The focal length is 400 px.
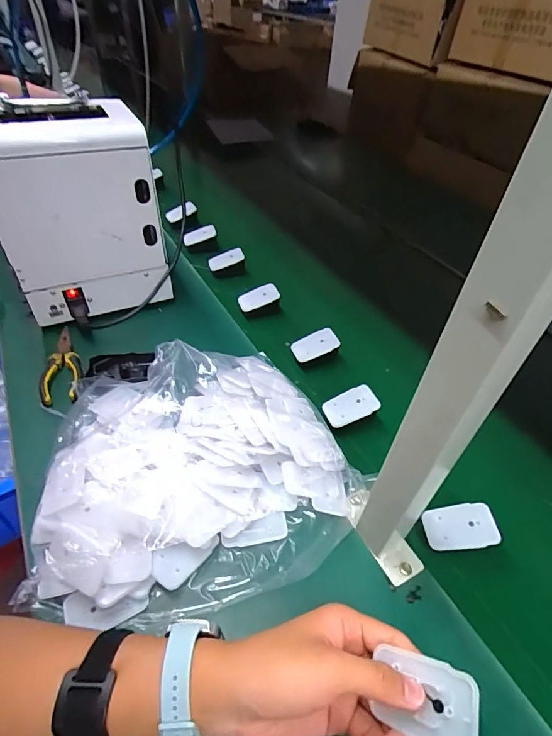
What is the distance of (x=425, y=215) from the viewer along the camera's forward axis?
1.503 meters

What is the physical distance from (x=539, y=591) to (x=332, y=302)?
0.924 metres

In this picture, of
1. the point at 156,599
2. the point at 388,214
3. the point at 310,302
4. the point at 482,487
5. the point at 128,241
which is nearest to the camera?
the point at 156,599

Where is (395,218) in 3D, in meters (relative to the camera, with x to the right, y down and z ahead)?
(0.456, -0.568, 1.523)

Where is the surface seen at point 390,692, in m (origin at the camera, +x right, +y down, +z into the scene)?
(0.070, 0.198, 0.244)

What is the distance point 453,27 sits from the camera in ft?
4.360

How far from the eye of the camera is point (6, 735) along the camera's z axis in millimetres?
280

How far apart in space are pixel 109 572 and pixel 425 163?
1.609 meters

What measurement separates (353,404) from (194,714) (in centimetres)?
35.6

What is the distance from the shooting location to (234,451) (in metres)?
0.444

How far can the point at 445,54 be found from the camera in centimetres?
141.9

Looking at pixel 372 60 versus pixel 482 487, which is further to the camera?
pixel 372 60

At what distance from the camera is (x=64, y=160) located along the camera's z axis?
19.27 inches

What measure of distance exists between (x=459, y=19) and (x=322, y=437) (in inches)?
61.55

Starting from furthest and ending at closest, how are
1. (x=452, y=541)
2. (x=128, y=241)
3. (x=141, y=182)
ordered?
(x=128, y=241) > (x=141, y=182) > (x=452, y=541)

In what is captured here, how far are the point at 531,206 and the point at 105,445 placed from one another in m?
0.420

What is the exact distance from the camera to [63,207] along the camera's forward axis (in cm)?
53.9

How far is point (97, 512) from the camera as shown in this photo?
1.247ft

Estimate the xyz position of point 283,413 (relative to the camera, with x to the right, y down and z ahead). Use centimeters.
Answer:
(0.9, 5.5, 48.2)

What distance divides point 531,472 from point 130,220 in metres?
0.638

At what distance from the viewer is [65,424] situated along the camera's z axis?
19.94 inches

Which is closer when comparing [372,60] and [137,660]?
[137,660]

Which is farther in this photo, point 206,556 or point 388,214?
point 388,214
